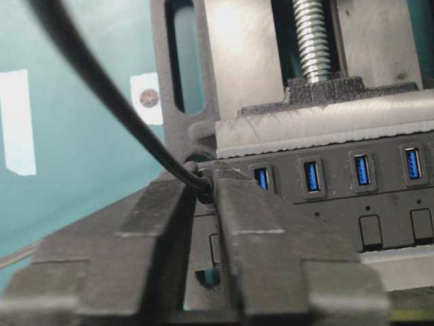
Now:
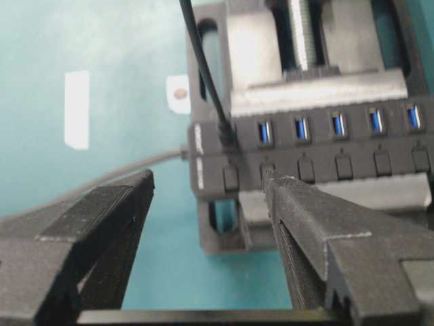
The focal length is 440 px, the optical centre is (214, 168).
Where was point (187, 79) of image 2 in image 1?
[157, 80]
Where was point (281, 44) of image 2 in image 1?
[278, 28]
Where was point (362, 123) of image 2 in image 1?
[396, 167]
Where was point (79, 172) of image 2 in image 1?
[26, 207]
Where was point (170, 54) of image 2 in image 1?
[132, 43]
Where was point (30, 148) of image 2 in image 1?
out of view
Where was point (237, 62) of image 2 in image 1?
[221, 64]
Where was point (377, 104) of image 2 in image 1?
[416, 137]
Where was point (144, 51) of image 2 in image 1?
[97, 38]
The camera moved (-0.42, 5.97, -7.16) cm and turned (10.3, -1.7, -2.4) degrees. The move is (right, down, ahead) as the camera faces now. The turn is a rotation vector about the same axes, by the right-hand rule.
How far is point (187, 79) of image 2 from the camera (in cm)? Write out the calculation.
Match in image 1: (157, 80)
Lens distortion: small
Without the rotation = (157, 80) rotated by (-10.3, 1.7, 2.4) degrees = (173, 158)
Disparity in y = 158 - 79 = 79 px
Pixels from centre = 158 - 168 = -10 px
Depth = (focal length × move down - pixels from centre × move ahead) / disparity = (440 × 5.97 - (-10) × (-7.16)) / 79 = (2626.8 - 71.6) / 79 = 2555.2 / 79 = 32.3 cm
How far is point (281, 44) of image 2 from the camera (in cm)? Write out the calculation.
Match in image 1: (278, 28)
Lens distortion: small
Without the rotation = (278, 28) rotated by (-10.3, 1.7, 2.4) degrees = (293, 114)
Disparity in y = 114 - 44 = 70 px
Pixels from centre = 114 - 168 = -54 px
Depth = (focal length × move down - pixels from centre × move ahead) / disparity = (440 × 5.97 - (-54) × (-7.16)) / 70 = (2626.8 - 386.64) / 70 = 2240.16 / 70 = 32.0 cm
